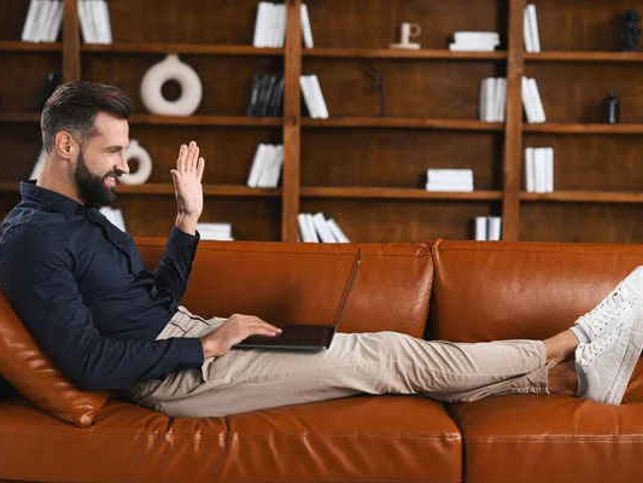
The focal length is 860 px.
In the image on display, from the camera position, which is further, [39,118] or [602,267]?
[39,118]

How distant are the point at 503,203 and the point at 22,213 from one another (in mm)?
2897

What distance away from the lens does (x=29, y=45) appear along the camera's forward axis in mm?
4402

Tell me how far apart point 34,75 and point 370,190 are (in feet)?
6.23

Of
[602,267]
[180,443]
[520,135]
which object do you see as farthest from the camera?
[520,135]

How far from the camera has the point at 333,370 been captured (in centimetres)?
199

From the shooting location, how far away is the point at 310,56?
14.6ft

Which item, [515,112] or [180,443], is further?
[515,112]

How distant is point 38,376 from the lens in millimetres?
1813

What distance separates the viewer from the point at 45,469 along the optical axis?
179 centimetres

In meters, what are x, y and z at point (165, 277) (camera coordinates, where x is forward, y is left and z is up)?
(2.27, 0.41, -0.09)

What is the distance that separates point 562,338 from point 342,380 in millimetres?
615

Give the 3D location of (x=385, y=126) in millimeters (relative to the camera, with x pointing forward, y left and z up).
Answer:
(4431, -330, 595)

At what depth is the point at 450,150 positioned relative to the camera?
4592 millimetres

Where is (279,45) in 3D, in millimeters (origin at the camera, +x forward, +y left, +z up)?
(4385, 216, 1002)

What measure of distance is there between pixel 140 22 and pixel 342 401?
3.16 m

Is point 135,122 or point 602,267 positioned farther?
point 135,122

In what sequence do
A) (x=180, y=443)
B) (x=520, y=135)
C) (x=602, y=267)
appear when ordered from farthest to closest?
(x=520, y=135) → (x=602, y=267) → (x=180, y=443)

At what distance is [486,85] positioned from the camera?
4400 mm

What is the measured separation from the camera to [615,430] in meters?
1.83

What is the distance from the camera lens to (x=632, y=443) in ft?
5.97

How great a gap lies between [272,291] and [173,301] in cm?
31

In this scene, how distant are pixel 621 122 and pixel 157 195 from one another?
8.26 ft
